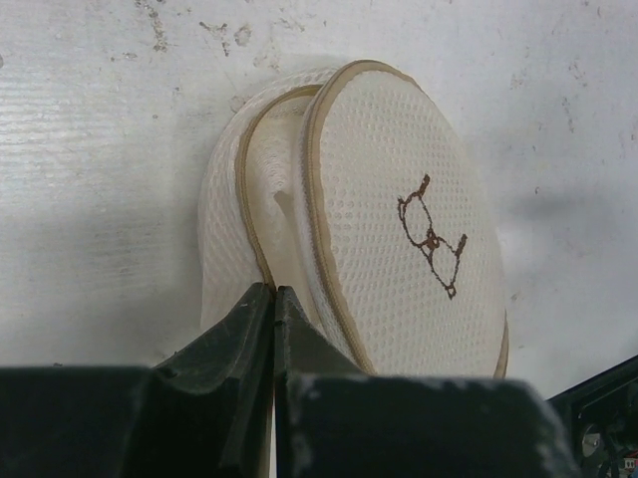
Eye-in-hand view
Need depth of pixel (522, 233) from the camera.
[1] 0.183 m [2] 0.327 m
2
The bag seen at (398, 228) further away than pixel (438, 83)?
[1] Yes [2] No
2
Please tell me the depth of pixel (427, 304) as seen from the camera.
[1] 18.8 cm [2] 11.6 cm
1
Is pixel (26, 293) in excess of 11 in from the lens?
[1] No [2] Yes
1
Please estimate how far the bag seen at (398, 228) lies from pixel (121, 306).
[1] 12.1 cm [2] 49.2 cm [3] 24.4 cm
1
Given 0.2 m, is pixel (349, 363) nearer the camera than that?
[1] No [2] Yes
2
